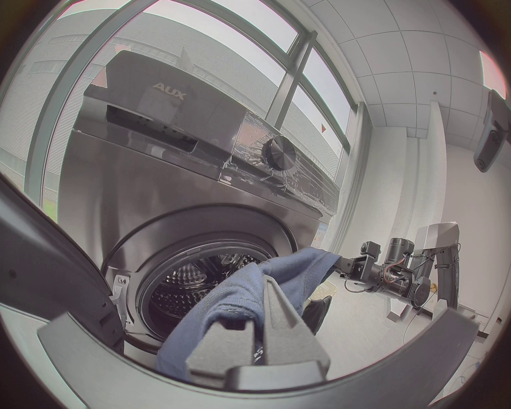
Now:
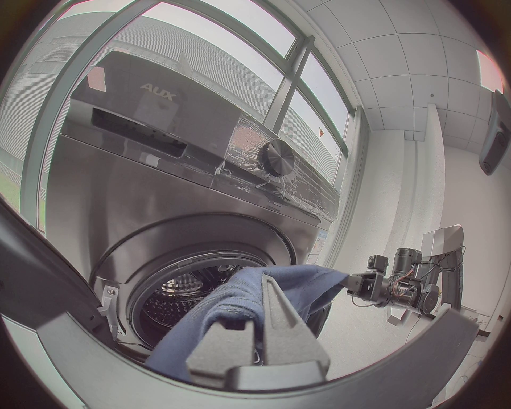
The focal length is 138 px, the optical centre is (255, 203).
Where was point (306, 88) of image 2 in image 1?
[309, 83]
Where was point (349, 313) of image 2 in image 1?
[349, 308]
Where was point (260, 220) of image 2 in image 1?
[264, 212]
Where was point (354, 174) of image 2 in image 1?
[356, 170]
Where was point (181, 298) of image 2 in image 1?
[186, 290]
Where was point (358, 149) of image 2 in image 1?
[360, 145]
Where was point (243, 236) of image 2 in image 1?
[248, 226]
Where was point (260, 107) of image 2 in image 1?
[262, 102]
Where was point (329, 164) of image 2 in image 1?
[331, 160]
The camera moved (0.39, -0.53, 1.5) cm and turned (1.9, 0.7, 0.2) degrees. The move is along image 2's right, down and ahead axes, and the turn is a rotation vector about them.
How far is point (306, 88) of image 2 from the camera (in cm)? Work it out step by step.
In image 1: (309, 83)
Lens distortion: too large to triangulate
Depth by eye ≈ 112.4 cm
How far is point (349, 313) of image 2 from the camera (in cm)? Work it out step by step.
In image 1: (349, 308)
Lens distortion: too large to triangulate
Depth by eye ≈ 103.9 cm
